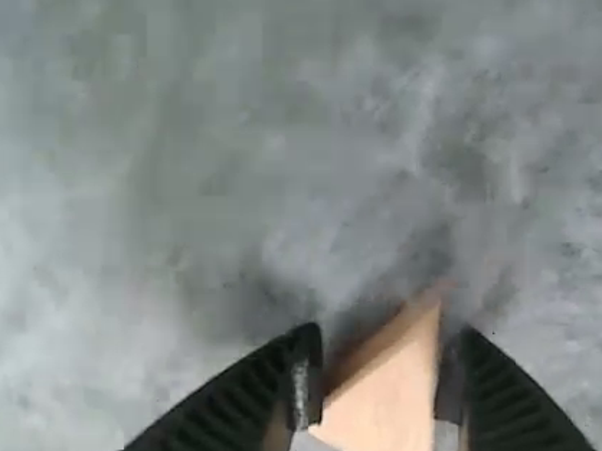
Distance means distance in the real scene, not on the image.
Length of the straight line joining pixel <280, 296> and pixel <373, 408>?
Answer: ~2.7 centimetres.
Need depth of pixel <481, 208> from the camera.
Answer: ~10.6 centimetres.
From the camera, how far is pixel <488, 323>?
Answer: ~11.6 centimetres.
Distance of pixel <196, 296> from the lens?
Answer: ~11.9 centimetres.
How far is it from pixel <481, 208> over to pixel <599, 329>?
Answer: ~3.5 centimetres.
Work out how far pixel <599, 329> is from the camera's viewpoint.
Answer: ~11.5 centimetres.
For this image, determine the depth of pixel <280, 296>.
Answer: ~11.8 centimetres.
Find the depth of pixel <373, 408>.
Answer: ~11.7 centimetres.
